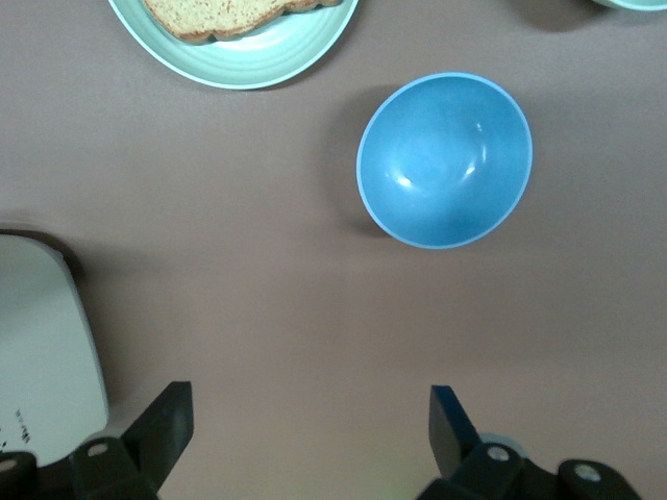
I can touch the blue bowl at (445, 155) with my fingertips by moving 0.106 m to the right, 0.132 m up and 0.204 m forward.
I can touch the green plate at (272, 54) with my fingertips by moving 0.042 m to the left, 0.209 m up and 0.180 m forward.
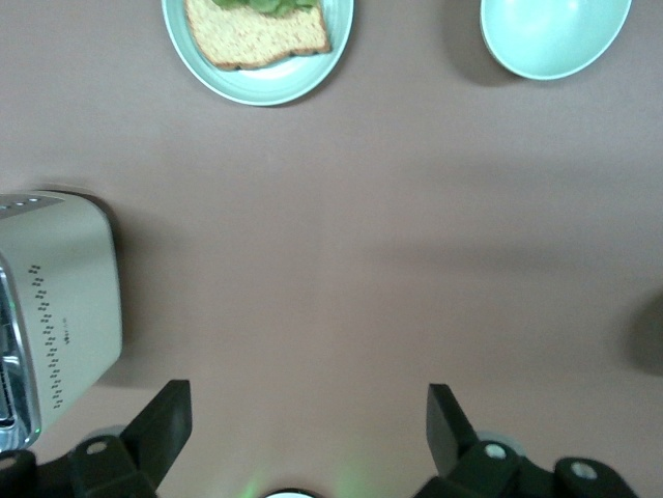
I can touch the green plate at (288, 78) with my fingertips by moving 0.042 m to the left, 0.232 m up and 0.304 m forward.
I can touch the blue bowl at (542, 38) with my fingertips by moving 0.227 m to the right, 0.264 m up and 0.277 m forward.
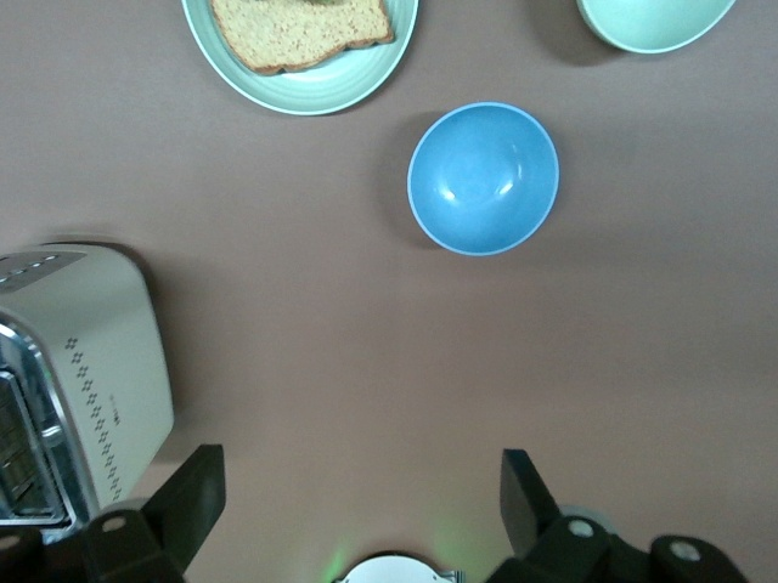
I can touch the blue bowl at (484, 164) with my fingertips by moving 0.099 m to the right, 0.165 m up and 0.312 m forward.
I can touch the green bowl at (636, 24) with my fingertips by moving 0.222 m to the right, 0.277 m up and 0.269 m forward.
